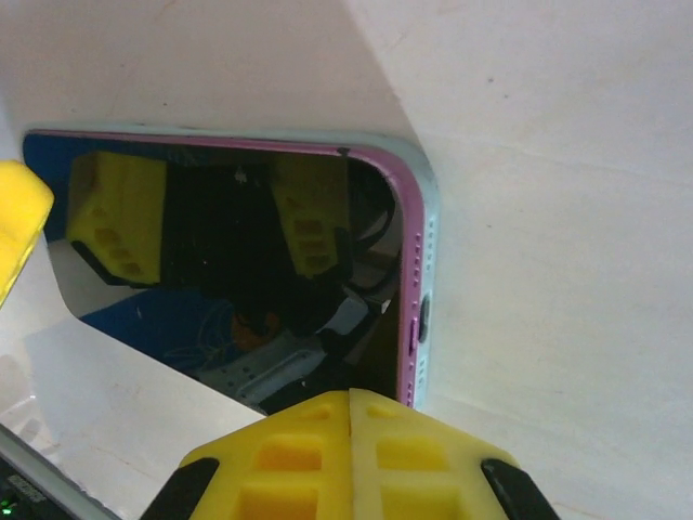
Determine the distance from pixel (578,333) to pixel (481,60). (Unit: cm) 5.4
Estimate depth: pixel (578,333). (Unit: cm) 8.1
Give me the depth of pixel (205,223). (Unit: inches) 4.5
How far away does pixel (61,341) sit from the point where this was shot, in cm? 21.0
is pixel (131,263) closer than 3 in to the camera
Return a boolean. false
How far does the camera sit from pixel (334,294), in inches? 3.9
